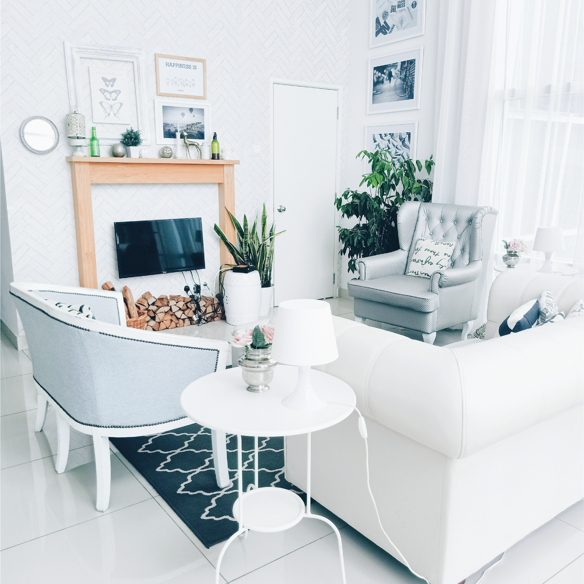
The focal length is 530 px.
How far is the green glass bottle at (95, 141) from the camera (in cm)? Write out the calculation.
Edges: (93, 126), (95, 156)
True size ≈ 22.6 cm
Size in pixels = √((95 - 93)² + (156 - 126)²) = 30 px
Distance = focal length · true size / size in pixels = 530 · 22.6 / 30 = 399.3 cm
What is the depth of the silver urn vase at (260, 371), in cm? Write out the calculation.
Edges: (257, 348), (257, 392)
True size ≈ 13.6 cm
Size in pixels = 392 - 348 = 44 px
Distance = focal length · true size / size in pixels = 530 · 13.6 / 44 = 163.8 cm
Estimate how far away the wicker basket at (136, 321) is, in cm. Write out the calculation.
Edges: (126, 319), (147, 319)
True size ≈ 16.6 cm
Size in pixels = 147 - 126 = 21 px
Distance = focal length · true size / size in pixels = 530 · 16.6 / 21 = 419.0 cm
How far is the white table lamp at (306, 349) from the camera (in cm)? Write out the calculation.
Edges: (304, 299), (304, 411)
True size ≈ 30.2 cm
Size in pixels = 411 - 299 = 112 px
Distance = focal length · true size / size in pixels = 530 · 30.2 / 112 = 142.9 cm
